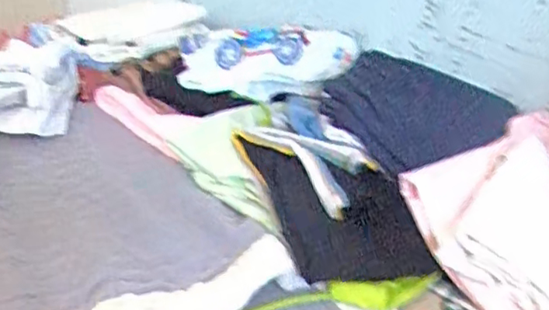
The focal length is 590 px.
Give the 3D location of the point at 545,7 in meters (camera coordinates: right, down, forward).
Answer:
(0.324, -0.176, 0.711)

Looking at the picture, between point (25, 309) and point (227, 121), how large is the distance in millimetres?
359

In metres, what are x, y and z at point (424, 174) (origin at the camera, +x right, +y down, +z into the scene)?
(0.154, 0.020, 0.612)

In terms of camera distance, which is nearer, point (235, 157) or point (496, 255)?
point (496, 255)

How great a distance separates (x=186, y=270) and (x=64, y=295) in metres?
0.110

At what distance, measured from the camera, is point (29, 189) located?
652 mm

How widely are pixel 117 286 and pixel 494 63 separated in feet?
1.780

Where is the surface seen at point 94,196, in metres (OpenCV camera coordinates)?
(-0.199, 0.046, 0.654)

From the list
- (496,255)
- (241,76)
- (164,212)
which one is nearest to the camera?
(496,255)

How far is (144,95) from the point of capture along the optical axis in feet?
2.678

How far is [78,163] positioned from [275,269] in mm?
312

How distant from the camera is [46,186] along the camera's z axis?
66.1 cm

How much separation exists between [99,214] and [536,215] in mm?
443

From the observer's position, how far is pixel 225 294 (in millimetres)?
525

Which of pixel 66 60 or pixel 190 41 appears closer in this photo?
pixel 190 41

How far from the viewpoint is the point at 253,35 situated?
32.02 inches

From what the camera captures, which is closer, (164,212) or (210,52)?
(164,212)

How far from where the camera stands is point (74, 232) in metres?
0.601

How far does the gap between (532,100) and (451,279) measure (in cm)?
29.8

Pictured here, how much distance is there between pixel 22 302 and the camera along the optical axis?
49.9cm

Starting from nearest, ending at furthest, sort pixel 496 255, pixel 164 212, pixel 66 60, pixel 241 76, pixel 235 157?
pixel 496 255 < pixel 164 212 < pixel 235 157 < pixel 241 76 < pixel 66 60

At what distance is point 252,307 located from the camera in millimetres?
523

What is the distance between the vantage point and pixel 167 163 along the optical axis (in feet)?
2.388
